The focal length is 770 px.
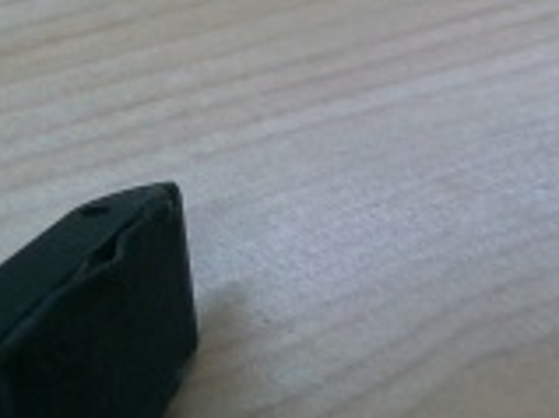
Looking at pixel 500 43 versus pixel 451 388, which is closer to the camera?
pixel 451 388

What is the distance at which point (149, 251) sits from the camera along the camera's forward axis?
8.4 cm

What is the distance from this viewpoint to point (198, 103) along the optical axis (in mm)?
122

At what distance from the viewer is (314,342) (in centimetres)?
10.3

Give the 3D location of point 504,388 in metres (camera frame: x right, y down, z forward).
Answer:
(0.029, 0.023, 0.096)

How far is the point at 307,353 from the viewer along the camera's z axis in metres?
0.10

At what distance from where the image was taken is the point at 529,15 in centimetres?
12.0

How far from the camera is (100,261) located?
77 millimetres

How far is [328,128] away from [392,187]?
0.046 feet

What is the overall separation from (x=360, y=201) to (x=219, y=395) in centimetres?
3.2

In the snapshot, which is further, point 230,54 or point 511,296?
point 230,54

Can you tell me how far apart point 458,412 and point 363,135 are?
43 mm

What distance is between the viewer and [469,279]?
10.3 cm

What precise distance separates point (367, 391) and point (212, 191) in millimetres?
37

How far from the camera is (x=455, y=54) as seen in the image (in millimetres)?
119

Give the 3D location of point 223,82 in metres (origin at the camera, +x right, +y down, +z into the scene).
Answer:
(-0.008, -0.020, 0.123)

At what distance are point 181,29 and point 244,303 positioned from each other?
0.05m

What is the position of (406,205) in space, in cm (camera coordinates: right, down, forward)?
(1.8, 0.0, 10.9)

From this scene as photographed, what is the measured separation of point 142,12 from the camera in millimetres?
132

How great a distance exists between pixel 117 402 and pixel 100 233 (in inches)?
0.64
